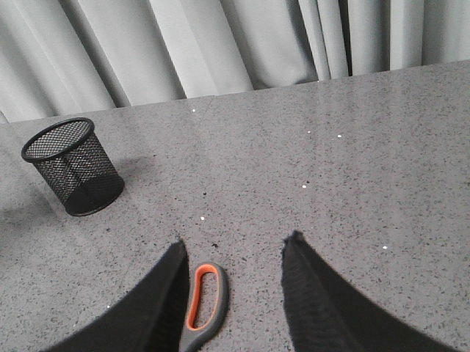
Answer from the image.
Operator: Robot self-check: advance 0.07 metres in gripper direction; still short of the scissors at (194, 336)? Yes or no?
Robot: Yes.
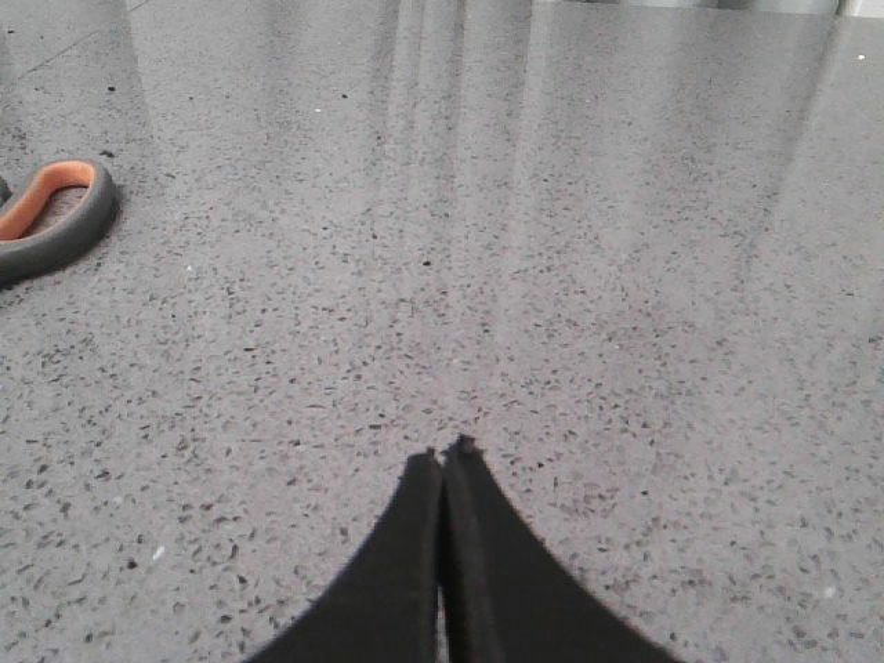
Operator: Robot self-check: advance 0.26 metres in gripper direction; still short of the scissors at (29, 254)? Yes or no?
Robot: No.
